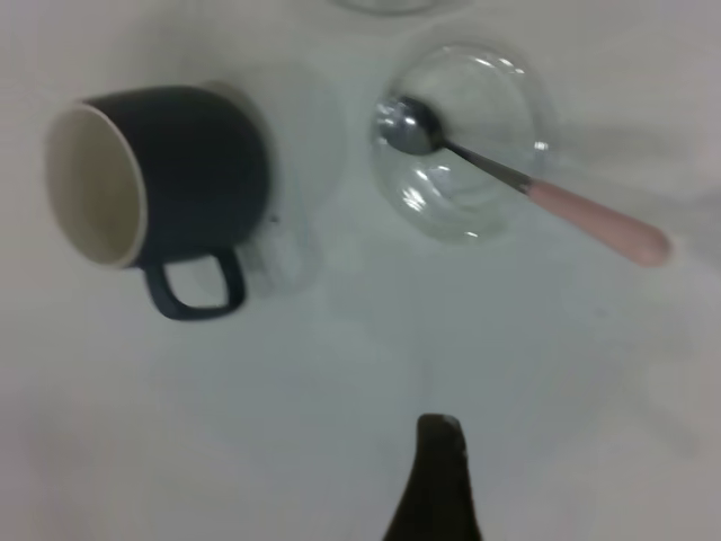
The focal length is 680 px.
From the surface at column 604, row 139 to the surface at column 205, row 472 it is 34.8 centimeters.
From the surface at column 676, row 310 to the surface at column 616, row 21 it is 11.9 centimeters.
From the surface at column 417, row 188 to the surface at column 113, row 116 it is 14.4 centimeters.
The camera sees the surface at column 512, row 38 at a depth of 29.5 centimeters.
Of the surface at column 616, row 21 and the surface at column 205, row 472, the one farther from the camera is the surface at column 205, row 472.
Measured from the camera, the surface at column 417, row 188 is 33.4 centimeters away.
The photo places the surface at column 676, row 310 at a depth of 28.5 centimeters.
